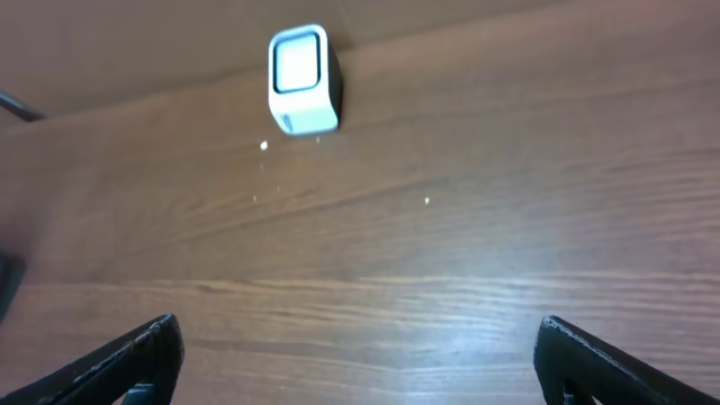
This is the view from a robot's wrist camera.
Input: Say the depth of pixel (395, 259).
(a) 330.9 centimeters (b) 82.0 centimeters (c) 164.7 centimeters (d) 40.8 centimeters
Output: (d)
Input: At what distance from the camera does pixel (54, 147) appear?
(a) 24.5 centimeters (b) 51.8 centimeters (c) 75.3 centimeters (d) 35.6 centimeters
Output: (c)
Input: Depth to pixel (53, 358), please.
(a) 50.9 centimeters (b) 27.8 centimeters
Output: (a)
Input: distance camera pixel (338, 115)
(a) 26.6 centimeters (b) 50.5 centimeters
Output: (b)
Input: Depth check: which is nearer the camera, pixel (479, 233) or pixel (507, 24)?
(a) pixel (479, 233) (b) pixel (507, 24)
Output: (a)
Input: distance from camera to pixel (338, 54)?
(a) 58.9 centimeters (b) 15.8 centimeters (c) 30.5 centimeters (d) 8.2 centimeters
Output: (a)
Input: Find the real distance, not the image one, between pixel (479, 233) and pixel (395, 259).
(a) 9.5 centimeters (b) 4.4 centimeters
Output: (a)
